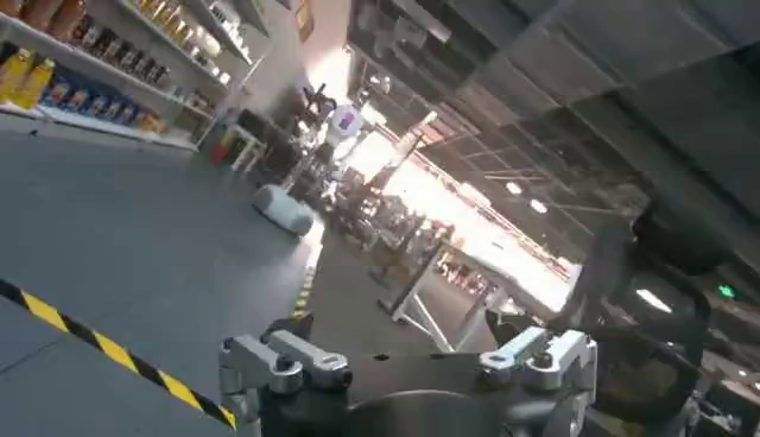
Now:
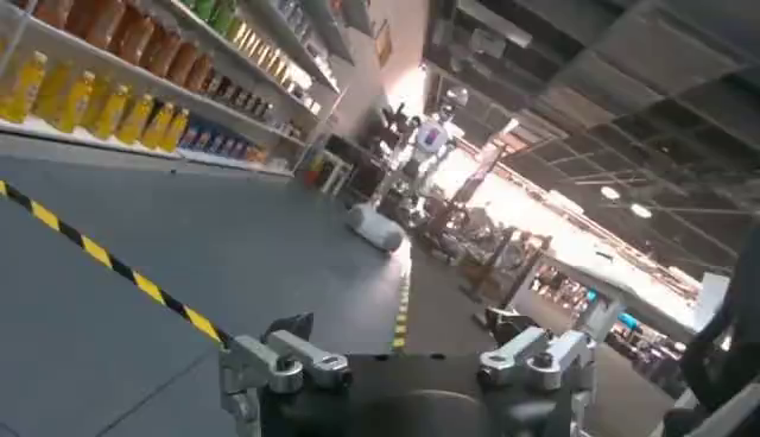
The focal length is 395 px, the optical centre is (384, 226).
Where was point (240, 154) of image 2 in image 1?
[128, 121]
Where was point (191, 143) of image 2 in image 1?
[61, 101]
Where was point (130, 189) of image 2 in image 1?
out of view
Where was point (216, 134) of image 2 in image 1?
[96, 95]
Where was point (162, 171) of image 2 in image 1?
[16, 131]
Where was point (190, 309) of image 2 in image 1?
[29, 294]
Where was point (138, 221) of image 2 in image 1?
out of view
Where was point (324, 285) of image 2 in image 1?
[216, 269]
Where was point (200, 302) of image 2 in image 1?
[47, 286]
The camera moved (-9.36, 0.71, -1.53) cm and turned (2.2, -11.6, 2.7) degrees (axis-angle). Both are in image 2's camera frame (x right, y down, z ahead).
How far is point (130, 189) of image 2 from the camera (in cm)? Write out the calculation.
Match in image 1: out of view, so can't triangulate
Depth ≈ 162.3 cm
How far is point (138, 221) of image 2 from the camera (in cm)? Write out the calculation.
Match in image 1: out of view, so can't triangulate
Depth ≈ 140.4 cm
